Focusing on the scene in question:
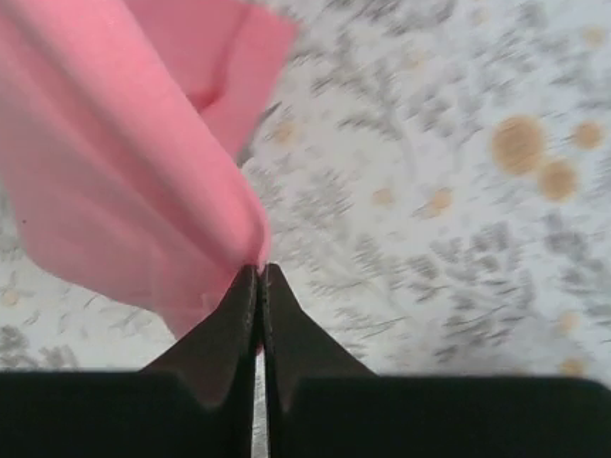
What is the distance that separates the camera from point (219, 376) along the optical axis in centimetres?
7.6

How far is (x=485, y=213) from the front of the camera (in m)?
0.39

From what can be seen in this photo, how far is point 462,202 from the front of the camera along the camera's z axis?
1.263 ft

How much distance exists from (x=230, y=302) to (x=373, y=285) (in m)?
0.27

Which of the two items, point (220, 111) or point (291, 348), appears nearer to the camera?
point (291, 348)

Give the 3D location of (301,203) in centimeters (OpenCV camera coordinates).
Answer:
(-0.3, -1.7, 35.7)

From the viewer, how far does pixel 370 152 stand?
0.36 metres

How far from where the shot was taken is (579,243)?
1.354 ft

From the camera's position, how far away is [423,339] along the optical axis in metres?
0.40

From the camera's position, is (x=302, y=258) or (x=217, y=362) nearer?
(x=217, y=362)

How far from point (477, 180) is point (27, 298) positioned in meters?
0.30

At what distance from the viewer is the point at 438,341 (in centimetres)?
39.8

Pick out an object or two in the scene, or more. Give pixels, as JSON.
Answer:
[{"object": "pink fabric", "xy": [82, 98]}]

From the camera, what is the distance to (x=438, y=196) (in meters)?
0.38

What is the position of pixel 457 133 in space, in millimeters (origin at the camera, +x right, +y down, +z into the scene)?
(100, -63, 376)

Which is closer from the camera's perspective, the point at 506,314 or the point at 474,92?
the point at 474,92

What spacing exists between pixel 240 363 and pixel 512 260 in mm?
353

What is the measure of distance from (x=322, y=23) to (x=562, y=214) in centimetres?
21.7
